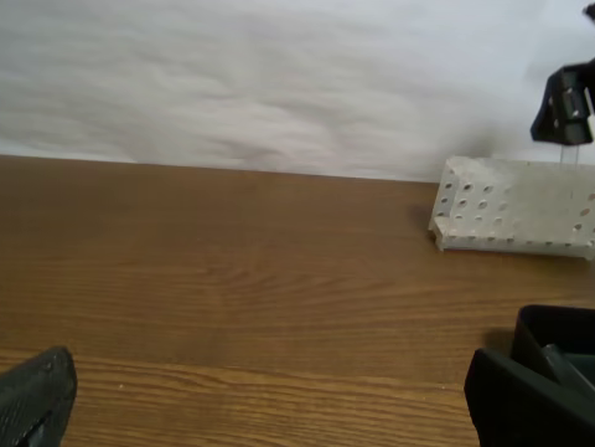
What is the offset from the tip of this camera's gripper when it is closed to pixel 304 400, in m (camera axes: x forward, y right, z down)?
(0.193, 0.011, 0.091)

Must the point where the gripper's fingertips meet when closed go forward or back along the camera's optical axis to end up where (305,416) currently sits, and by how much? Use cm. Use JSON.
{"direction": "forward", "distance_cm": 18.1}

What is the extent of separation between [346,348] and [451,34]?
17.27 inches

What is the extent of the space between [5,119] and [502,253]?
739 mm

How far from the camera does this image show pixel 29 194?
0.52 m

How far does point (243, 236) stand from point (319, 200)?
142 millimetres

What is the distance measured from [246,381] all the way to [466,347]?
18.8cm

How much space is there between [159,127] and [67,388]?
1.872ft

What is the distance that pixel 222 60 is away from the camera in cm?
55.8

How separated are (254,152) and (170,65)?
0.17 meters

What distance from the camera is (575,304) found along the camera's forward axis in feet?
1.35

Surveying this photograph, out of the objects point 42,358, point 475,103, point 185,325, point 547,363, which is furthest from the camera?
point 475,103

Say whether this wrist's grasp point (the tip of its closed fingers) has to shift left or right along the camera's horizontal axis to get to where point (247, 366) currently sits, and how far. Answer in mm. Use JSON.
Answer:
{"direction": "left", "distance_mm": 32}

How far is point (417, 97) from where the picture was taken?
1.908ft

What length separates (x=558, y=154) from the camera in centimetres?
62.5

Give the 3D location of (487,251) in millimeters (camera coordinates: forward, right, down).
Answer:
(485, 221, 33)

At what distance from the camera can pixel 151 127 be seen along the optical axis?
0.61 m

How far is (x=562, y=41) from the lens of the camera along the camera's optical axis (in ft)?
1.79

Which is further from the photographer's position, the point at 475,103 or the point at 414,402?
the point at 475,103

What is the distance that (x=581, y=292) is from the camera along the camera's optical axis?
429mm

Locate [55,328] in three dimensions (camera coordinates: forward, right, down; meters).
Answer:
(0.323, -0.205, 0.089)

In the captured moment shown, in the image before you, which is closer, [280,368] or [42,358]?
[42,358]

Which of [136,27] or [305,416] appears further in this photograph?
[136,27]

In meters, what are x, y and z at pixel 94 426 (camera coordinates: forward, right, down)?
(0.255, -0.134, 0.134)

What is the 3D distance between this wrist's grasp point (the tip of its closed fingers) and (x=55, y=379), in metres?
0.05

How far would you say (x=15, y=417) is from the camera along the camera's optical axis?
0.07 metres

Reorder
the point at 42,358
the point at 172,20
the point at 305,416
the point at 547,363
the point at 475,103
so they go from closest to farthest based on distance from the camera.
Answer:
the point at 42,358 < the point at 305,416 < the point at 547,363 < the point at 172,20 < the point at 475,103
